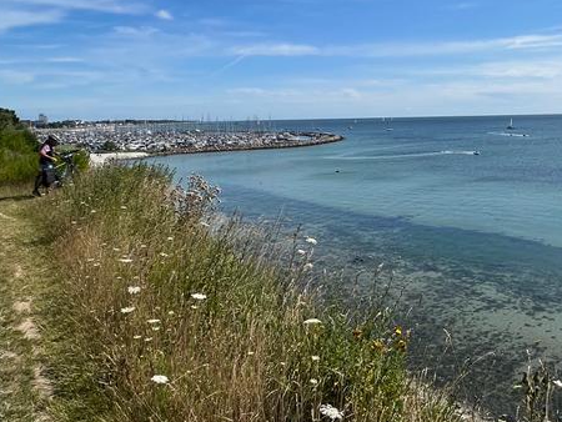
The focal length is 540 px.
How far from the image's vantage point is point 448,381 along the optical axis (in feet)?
30.2

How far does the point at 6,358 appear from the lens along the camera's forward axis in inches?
273

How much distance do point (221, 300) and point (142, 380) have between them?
2.15m

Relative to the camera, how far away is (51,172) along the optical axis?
19747 millimetres

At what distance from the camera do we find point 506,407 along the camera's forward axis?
8356 mm

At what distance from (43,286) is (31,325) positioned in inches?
72.8

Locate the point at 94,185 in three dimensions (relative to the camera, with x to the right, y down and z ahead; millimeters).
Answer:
(-4761, -806, 15169)

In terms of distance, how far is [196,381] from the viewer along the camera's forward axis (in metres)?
4.79

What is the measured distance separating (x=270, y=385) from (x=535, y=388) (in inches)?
88.1

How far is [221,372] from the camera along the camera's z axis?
484cm

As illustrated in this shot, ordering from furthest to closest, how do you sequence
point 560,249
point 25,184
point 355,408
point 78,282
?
1. point 25,184
2. point 560,249
3. point 78,282
4. point 355,408

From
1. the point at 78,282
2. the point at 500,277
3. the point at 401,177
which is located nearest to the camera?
the point at 78,282

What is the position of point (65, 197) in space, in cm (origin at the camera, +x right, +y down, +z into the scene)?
(-543, -48, 1513)

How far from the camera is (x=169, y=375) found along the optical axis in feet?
16.9

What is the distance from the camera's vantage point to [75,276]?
9.11m

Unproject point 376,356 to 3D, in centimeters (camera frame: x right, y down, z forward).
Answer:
(91, 127, 511)

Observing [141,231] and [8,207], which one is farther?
[8,207]

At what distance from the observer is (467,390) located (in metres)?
8.92

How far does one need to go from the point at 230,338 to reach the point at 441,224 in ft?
59.1

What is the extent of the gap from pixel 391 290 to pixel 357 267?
7.07ft

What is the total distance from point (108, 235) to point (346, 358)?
23.1 feet

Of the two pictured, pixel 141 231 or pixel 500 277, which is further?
pixel 500 277

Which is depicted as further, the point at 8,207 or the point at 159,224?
the point at 8,207
